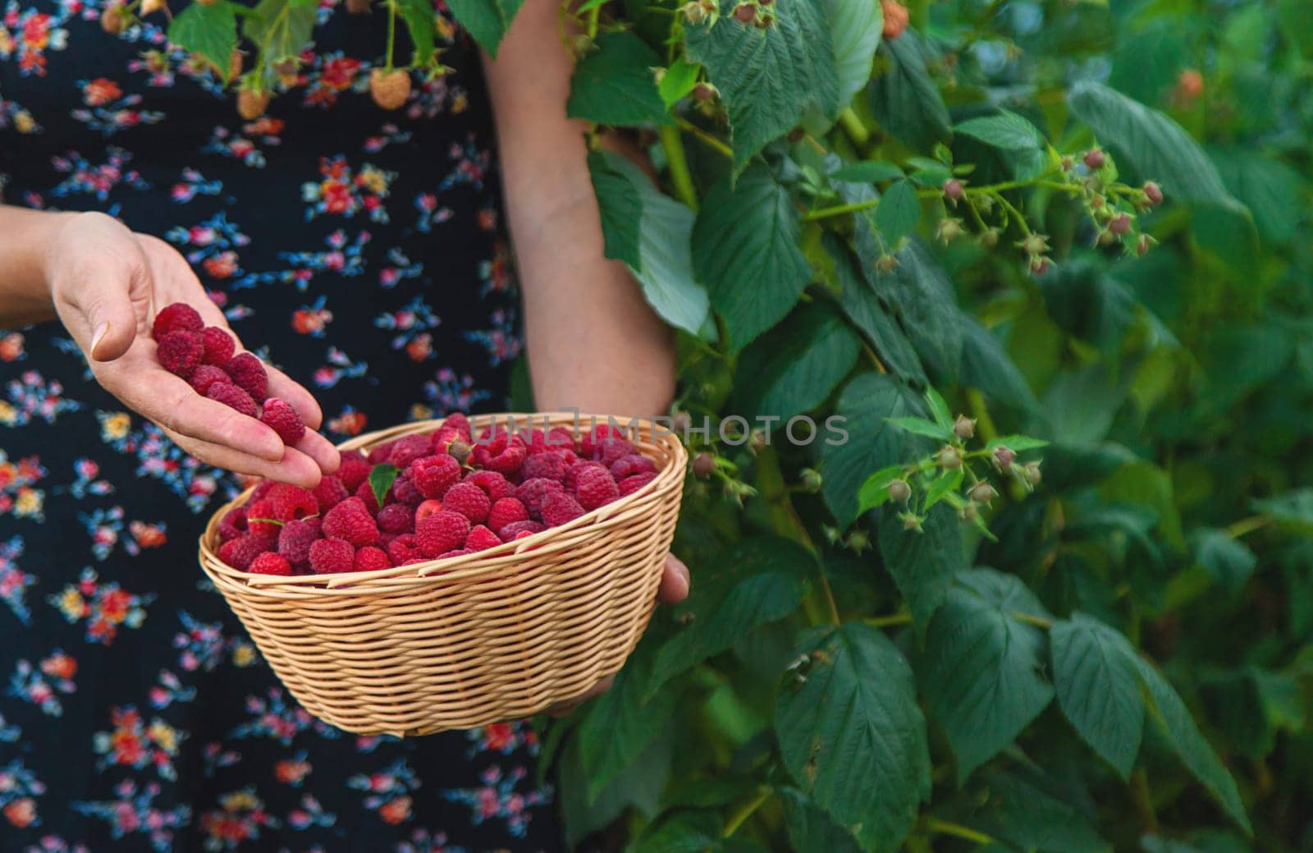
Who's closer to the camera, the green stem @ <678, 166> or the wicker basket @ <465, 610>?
The wicker basket
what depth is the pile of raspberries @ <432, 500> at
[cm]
Roughly 81.8 cm
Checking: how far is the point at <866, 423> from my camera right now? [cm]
Roughly 82.4 cm
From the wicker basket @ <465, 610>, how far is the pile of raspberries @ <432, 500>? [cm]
Roughly 8.8 cm
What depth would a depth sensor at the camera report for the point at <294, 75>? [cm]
Roughly 90.0 cm
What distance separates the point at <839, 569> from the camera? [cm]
Roughly 89.7 cm
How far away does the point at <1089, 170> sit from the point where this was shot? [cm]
Roughly 80.4 cm
